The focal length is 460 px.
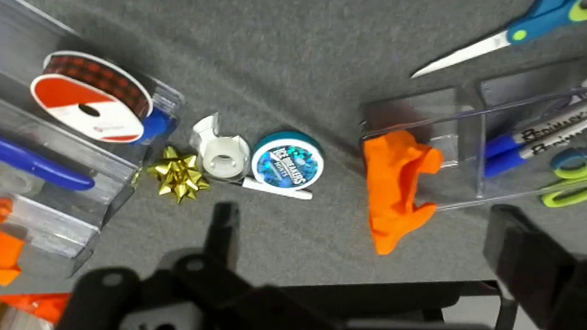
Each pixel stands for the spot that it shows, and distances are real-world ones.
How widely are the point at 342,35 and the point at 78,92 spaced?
0.749 feet

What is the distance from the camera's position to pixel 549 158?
493 millimetres

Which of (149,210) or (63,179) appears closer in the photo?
(63,179)

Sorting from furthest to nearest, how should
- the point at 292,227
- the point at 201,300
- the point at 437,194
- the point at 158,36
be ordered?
the point at 292,227 → the point at 437,194 → the point at 158,36 → the point at 201,300

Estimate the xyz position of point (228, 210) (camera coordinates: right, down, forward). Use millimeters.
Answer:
(-21, 15, 148)

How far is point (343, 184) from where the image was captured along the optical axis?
535mm

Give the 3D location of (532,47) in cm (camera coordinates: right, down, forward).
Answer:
(20.9, -10.3, 41.4)

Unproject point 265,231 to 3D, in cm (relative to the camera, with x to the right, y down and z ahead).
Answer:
(-3.6, 8.6, 59.8)

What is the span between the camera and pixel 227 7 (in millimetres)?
386

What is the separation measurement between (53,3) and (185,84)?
0.13 meters

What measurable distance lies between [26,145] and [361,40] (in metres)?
0.35

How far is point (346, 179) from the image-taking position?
1.732 ft

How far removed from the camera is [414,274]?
0.67 meters

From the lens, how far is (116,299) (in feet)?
0.33

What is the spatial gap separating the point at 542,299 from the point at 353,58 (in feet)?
1.05

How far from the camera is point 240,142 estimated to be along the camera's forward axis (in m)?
0.48

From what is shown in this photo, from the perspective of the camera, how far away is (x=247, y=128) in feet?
1.56

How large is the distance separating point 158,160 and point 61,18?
0.17 m

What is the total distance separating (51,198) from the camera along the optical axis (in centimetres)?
48.3

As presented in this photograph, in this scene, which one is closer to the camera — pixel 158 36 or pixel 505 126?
pixel 158 36

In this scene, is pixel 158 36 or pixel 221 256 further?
pixel 158 36

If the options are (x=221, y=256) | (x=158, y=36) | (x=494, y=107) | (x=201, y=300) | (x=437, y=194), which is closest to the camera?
(x=201, y=300)

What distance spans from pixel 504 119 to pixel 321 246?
0.912ft
